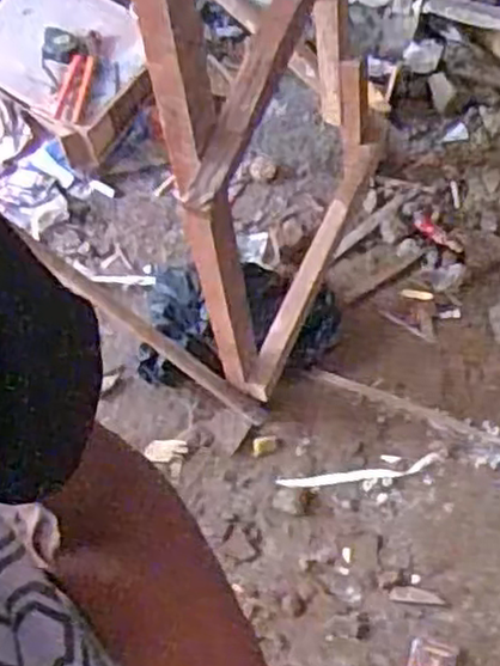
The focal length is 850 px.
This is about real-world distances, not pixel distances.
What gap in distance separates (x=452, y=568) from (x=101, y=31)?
1.219 meters

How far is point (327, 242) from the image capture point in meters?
1.514

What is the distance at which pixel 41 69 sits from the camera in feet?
5.558

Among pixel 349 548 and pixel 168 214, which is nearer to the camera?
pixel 349 548

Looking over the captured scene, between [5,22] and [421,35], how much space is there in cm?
84.6

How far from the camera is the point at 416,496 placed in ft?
4.814

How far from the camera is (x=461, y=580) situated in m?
1.404

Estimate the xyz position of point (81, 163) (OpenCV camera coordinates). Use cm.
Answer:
(-33.7, -34.3, 173.4)

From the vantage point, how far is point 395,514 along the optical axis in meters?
1.457

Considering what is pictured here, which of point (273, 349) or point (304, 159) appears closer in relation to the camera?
point (273, 349)

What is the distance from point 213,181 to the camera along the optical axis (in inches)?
37.80

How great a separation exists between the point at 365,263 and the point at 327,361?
219mm

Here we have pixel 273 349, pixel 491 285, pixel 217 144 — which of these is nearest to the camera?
pixel 217 144

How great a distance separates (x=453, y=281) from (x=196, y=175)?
834 millimetres

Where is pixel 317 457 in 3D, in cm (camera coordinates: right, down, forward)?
(12.1, 22.0, 150.6)

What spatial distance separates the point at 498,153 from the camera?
173.5cm

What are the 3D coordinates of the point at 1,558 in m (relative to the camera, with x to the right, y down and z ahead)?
(-0.125, 0.115, 0.441)

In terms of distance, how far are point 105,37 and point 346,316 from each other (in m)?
0.734

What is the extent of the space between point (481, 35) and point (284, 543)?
1.103m

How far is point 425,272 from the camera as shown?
164.4cm

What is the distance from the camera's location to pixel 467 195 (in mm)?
1706

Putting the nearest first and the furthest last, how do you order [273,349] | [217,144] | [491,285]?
[217,144] → [273,349] → [491,285]

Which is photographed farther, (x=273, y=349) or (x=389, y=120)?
(x=389, y=120)
